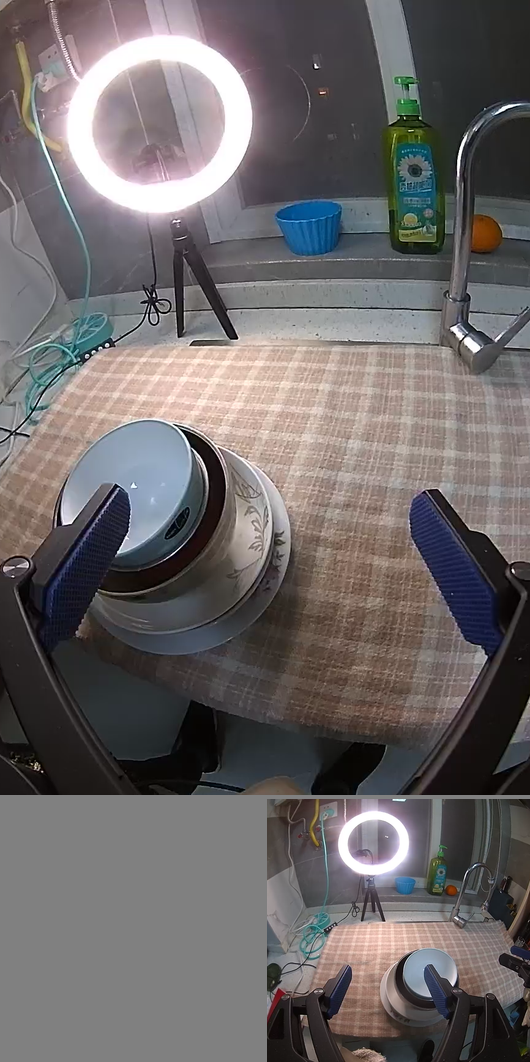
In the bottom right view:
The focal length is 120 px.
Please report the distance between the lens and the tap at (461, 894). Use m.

0.473 m

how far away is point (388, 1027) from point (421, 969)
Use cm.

16.8 cm

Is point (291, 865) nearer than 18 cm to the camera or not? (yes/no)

No

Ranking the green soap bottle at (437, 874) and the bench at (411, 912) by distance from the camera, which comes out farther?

The bench

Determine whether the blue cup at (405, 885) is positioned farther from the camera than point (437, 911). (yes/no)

No

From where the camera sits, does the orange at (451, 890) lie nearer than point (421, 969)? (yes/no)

No

